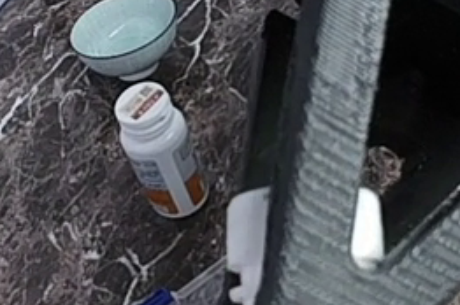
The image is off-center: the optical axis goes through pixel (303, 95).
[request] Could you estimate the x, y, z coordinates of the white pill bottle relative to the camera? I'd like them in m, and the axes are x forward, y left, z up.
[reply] 0.412, 0.104, -0.036
